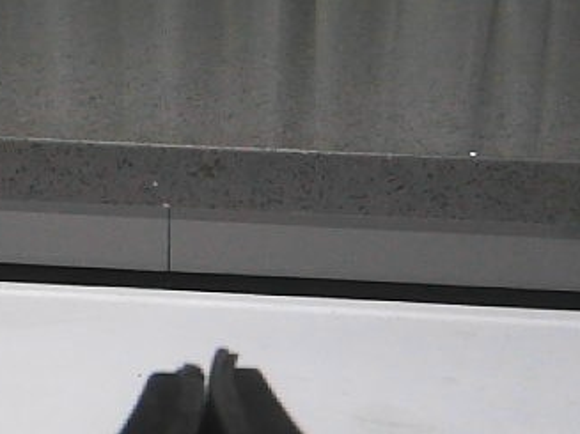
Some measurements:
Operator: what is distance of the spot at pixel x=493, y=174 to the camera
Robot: 51.0 centimetres
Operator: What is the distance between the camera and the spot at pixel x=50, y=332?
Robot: 48.8 centimetres
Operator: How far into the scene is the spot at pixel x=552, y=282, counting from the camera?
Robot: 55.4 centimetres
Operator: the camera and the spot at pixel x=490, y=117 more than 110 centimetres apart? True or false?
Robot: False
